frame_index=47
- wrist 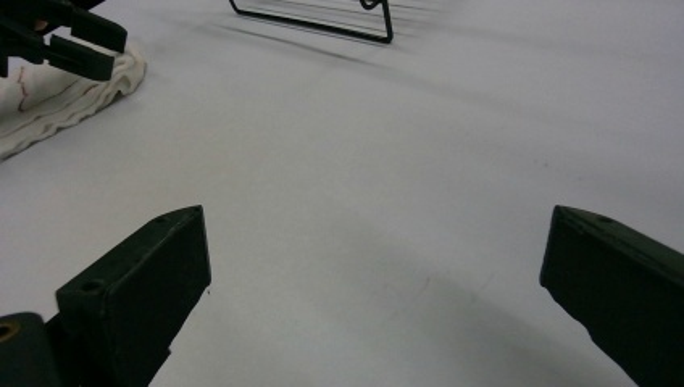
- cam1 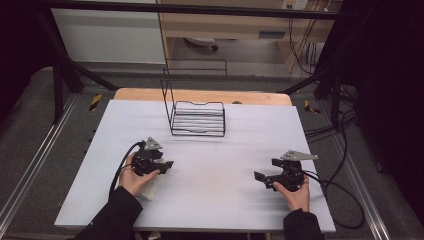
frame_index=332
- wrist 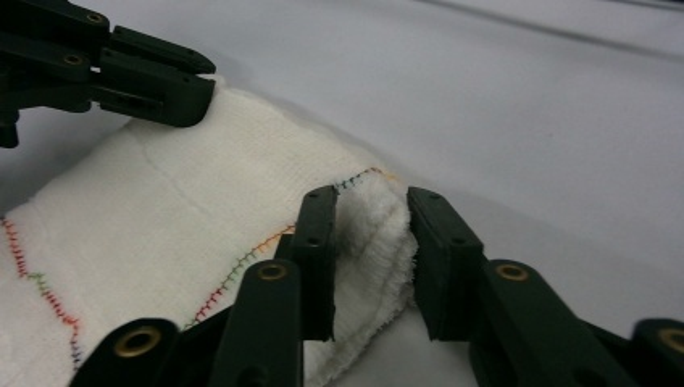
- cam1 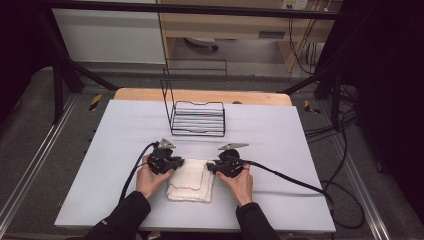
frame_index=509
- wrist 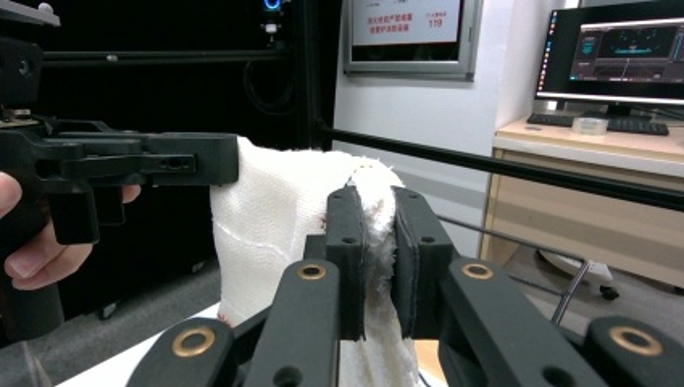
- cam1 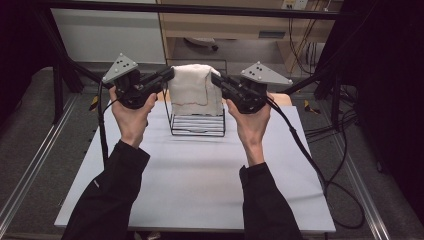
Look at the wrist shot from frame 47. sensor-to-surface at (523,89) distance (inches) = 7.8
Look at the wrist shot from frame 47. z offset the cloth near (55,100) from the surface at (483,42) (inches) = 3.5
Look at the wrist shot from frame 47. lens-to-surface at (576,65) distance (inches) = 7.8
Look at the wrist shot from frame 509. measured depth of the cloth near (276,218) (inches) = 6.6
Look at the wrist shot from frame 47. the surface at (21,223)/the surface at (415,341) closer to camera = surface at (415,341)
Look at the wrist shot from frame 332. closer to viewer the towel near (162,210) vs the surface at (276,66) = towel near (162,210)
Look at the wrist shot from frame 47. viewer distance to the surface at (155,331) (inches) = 2.7
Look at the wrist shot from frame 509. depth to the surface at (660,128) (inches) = 47.2
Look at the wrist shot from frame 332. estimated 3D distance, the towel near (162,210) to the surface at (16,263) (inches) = 3.0
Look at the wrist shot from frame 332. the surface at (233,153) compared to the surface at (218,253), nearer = surface at (218,253)
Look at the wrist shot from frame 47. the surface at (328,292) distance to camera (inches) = 6.0
